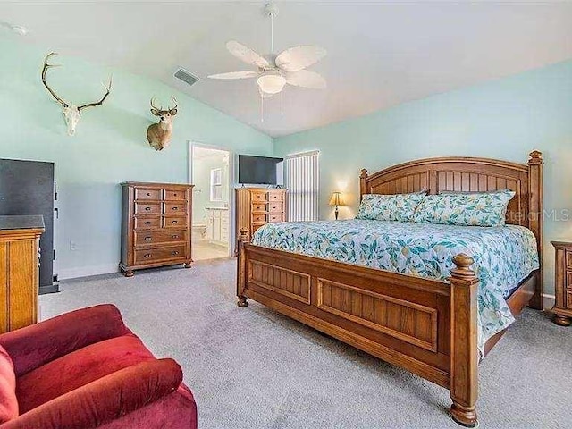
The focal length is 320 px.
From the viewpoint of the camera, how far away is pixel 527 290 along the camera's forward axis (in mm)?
3047

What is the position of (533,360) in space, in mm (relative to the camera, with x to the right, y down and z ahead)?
(1792, 1060, 2295)

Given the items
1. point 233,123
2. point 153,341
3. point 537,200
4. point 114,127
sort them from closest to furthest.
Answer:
point 153,341
point 537,200
point 114,127
point 233,123

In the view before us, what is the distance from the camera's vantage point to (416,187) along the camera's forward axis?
4465 mm

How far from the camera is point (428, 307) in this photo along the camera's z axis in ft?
6.15

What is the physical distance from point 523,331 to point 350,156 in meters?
3.53

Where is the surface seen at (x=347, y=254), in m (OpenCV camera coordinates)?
(0.48, 0.31, 2.46)

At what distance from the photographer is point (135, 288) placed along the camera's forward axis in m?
4.17

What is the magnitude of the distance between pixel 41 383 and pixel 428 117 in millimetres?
4788

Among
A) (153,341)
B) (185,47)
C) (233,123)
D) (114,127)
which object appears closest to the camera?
(153,341)

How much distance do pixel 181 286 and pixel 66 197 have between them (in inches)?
88.9

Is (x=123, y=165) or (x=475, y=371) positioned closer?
(x=475, y=371)

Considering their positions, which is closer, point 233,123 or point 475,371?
point 475,371

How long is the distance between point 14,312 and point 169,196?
3888 mm

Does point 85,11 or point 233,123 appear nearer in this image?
point 85,11

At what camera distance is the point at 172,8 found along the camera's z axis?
345 centimetres

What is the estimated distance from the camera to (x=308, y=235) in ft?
9.22

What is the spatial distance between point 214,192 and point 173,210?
373cm

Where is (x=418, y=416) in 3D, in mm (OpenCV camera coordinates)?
(715, 1086, 1706)

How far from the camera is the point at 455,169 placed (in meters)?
4.08

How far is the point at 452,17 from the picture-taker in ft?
9.71

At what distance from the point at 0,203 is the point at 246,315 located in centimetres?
321

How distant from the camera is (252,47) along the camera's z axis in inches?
158
